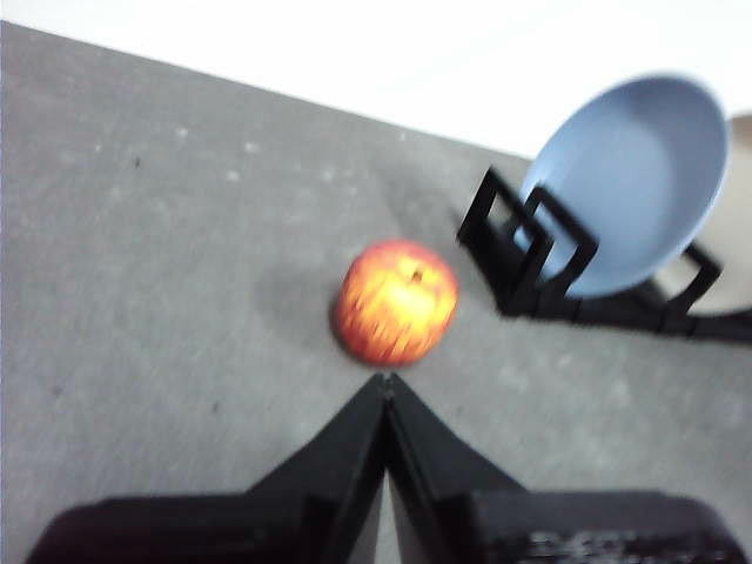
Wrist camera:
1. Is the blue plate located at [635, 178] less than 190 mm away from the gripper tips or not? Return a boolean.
False
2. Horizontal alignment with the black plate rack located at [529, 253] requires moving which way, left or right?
For the black plate rack located at [529, 253], it's right.
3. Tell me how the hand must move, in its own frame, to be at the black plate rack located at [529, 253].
In the gripper's frame, the offset from the fingertips to the black plate rack located at [529, 253] is 112 mm to the right, 52 mm down and 283 mm forward.
